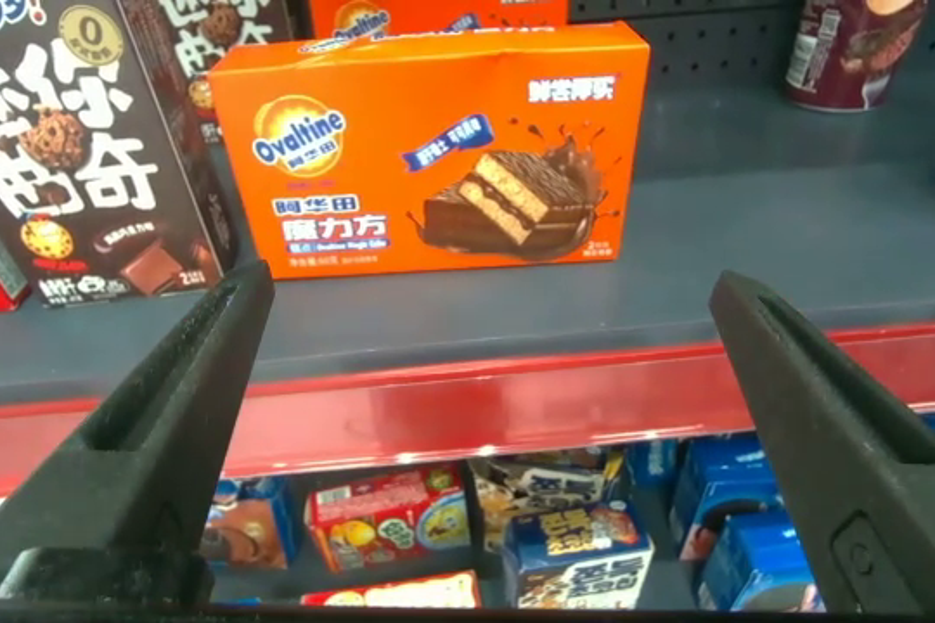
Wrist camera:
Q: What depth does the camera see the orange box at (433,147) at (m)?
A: Close to 0.240 m.
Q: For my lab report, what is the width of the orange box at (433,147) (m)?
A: That'd be about 0.104 m.
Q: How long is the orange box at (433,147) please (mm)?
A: Probably 172 mm.
